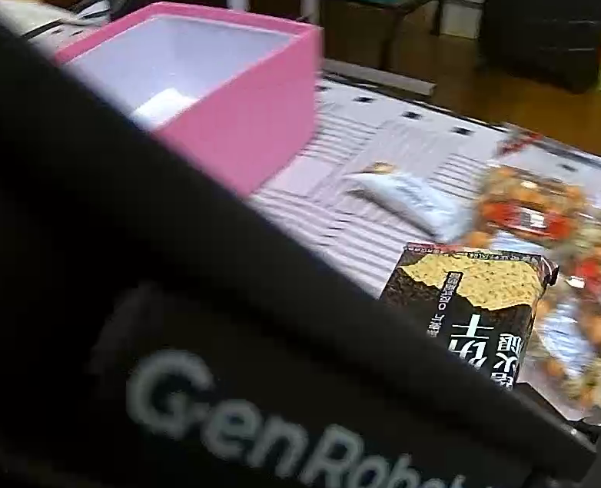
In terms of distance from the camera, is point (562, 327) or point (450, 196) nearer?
point (562, 327)

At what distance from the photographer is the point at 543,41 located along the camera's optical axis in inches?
56.85

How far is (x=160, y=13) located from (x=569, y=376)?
50.8 centimetres

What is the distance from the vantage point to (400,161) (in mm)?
497

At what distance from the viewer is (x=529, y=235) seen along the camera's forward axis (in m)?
0.386

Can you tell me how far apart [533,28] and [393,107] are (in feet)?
3.657

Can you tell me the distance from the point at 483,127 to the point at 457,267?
1.358 ft

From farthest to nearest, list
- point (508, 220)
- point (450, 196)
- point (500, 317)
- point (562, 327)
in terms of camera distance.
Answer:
point (450, 196) > point (508, 220) > point (562, 327) > point (500, 317)

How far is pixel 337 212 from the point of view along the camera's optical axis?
451 millimetres

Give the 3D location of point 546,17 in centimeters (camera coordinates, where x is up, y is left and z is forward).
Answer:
(64.1, -65.7, 139.2)

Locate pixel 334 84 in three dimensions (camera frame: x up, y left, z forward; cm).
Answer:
(17.6, -3.4, 62.0)

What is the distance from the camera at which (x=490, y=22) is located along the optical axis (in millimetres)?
1489

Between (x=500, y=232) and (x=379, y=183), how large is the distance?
10.2 cm

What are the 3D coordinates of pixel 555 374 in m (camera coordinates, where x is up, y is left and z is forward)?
(-0.075, -0.145, 0.300)

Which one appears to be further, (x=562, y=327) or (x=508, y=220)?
(x=508, y=220)

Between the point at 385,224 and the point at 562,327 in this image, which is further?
the point at 385,224

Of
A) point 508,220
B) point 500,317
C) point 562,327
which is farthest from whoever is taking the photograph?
point 508,220

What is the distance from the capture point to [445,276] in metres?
0.177

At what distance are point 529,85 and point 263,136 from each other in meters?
1.326

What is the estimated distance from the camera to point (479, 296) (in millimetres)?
166

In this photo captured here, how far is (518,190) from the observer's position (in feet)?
1.365

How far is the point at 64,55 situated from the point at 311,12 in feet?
3.541

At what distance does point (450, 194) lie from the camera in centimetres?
46.0
